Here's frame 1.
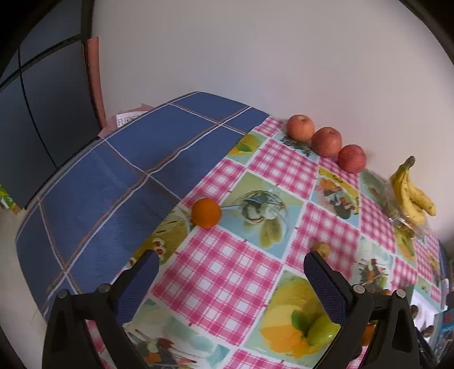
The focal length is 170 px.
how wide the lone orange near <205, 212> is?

Roughly 3.9 centimetres.

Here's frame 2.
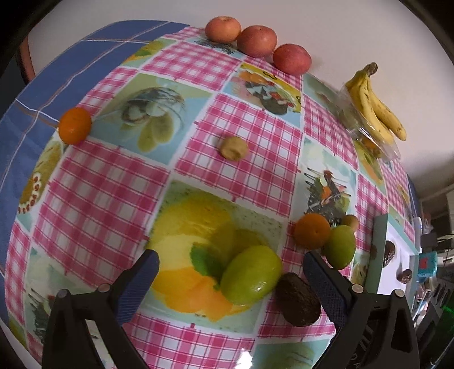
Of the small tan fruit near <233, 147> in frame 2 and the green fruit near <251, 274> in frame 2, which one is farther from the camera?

The small tan fruit.

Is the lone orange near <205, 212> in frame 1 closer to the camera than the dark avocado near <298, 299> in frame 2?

No.

